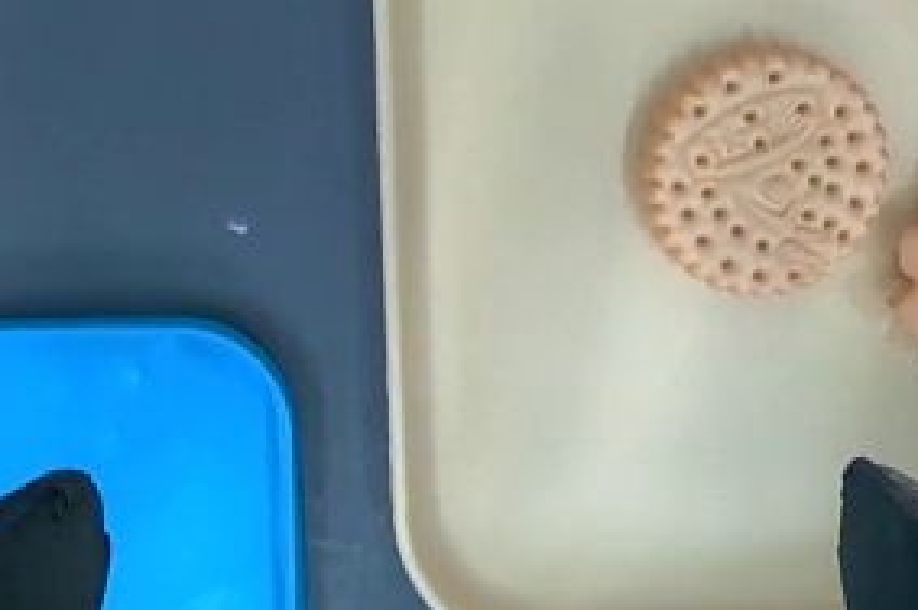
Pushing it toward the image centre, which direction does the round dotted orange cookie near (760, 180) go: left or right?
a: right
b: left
b
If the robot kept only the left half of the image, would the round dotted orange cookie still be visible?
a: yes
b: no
b
